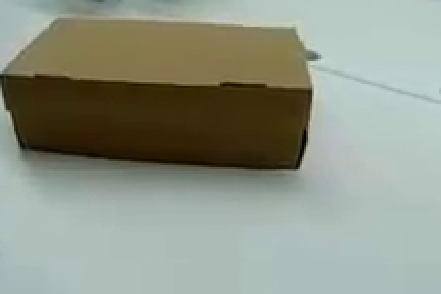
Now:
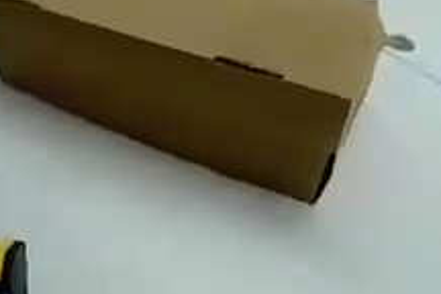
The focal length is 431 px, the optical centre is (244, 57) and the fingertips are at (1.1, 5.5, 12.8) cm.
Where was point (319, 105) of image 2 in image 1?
[292, 99]
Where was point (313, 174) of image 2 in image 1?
[292, 148]
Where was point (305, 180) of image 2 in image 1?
[286, 154]
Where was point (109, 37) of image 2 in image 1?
[125, 88]
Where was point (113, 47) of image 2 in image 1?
[124, 95]
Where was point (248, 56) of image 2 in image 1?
[236, 78]
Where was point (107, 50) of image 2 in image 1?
[118, 97]
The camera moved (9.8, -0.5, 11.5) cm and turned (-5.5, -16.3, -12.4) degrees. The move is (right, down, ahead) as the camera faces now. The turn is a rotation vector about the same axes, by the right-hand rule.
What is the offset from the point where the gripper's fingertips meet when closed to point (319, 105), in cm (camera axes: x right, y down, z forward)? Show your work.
In image 1: (292, 99)
Lens distortion: small
Corrected for the turn = (292, 99) rotated by (5.5, 16.3, 12.4) degrees = (416, 83)
Disparity in x = 416 - 319 = 97 px
Pixels from centre = 416 - 244 = 172 px
Depth = (focal length * move right - pixels from centre * move ahead) / disparity = (431 * 9.8 - 172 * 11.5) / 97 = (4223.8 - 1978) / 97 = 2245.8 / 97 = 23.2 cm
Right of the camera = (x - centre x) * depth / focal length = (319 - 244) * 23.2 / 431 = 4.0 cm
Down from the camera = (y - centre y) * depth / focal length = (105 - 57) * 23.2 / 431 = 2.6 cm
From the fingertips = (right, down, depth) - fingertips = (4.0, 2.6, 23.2) - (1.1, 5.5, 12.8) = (2.9, -2.9, 10.4) cm
Between the fingers? no
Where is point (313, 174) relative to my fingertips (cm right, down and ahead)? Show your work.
In image 1: (292, 148)
Lens distortion: small
Corrected for the turn = (292, 148) rotated by (5.5, 16.3, 12.4) degrees = (403, 133)
Disparity in x = 403 - 313 = 90 px
Pixels from centre = 403 - 244 = 159 px
Depth = (focal length * move right - pixels from centre * move ahead) / disparity = (431 * 9.8 - 159 * 11.5) / 90 = (4223.8 - 1828.5) / 90 = 2395.3 / 90 = 26.6 cm
Right of the camera ≈ 4.4 cm
Down from the camera ≈ 7.5 cm
From the fingertips = (right, down, depth) - fingertips = (4.4, 7.5, 26.6) - (1.1, 5.5, 12.8) = (3.3, 2.0, 13.8) cm
Between the fingers? no
